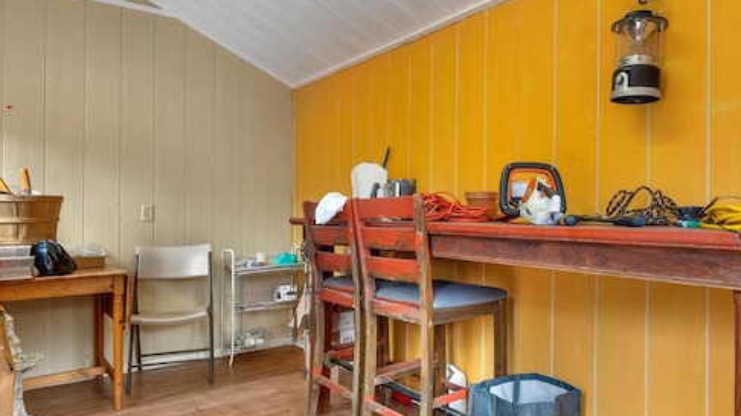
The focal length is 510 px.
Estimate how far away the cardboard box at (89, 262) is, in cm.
267.0
